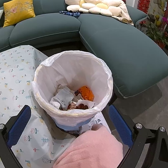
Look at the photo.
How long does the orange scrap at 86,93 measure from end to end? 8.2 centimeters.
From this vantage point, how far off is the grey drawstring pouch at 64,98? 42.0 centimeters.
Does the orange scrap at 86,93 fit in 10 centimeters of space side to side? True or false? True.
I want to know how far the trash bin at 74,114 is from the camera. 22.5 centimeters.
